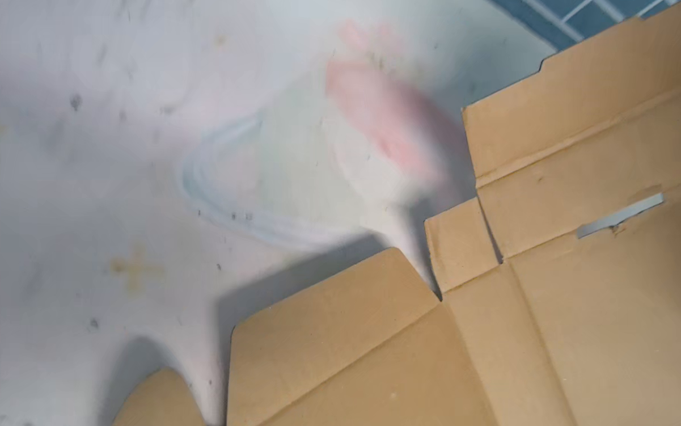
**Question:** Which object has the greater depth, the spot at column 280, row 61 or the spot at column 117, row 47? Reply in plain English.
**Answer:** Of the pair the spot at column 280, row 61 and the spot at column 117, row 47, the one farther out is the spot at column 280, row 61.

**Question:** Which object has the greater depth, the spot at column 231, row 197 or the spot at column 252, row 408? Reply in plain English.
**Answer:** Of the pair the spot at column 231, row 197 and the spot at column 252, row 408, the one farther out is the spot at column 231, row 197.

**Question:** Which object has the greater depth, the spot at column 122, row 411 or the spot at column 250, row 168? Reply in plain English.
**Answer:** Of the pair the spot at column 122, row 411 and the spot at column 250, row 168, the one farther out is the spot at column 250, row 168.

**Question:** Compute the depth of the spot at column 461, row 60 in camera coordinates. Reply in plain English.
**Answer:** The z-distance from the camera to the spot at column 461, row 60 is 14.8 in.

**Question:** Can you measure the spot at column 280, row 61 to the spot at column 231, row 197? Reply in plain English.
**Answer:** Measured in 3D, the distance from the spot at column 280, row 61 to the spot at column 231, row 197 is 4.0 in.

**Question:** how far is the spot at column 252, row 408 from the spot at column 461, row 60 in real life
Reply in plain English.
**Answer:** The spot at column 252, row 408 lies at a distance from the spot at column 461, row 60 of about 13.1 in.

